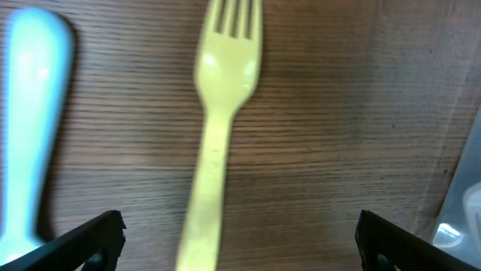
To center the cream fork at pixel 228,63 on the gripper's axis, what sideways and vertical motion is required (m)? Round it. Answer in a sentence. -> To line the gripper up with the cream fork at pixel 228,63, it should move 0.00m left and 0.05m up.
To center the light blue utensil handle on the gripper's axis, what sideways and vertical motion is required (m)? Round it. Answer in a sentence. -> To line the gripper up with the light blue utensil handle, it should move 0.08m left and 0.06m up.
what is distance of the light blue utensil handle to the camera
In m, please. Round it. Answer in a sentence. -> The distance between the camera and the light blue utensil handle comes out to 0.10m.
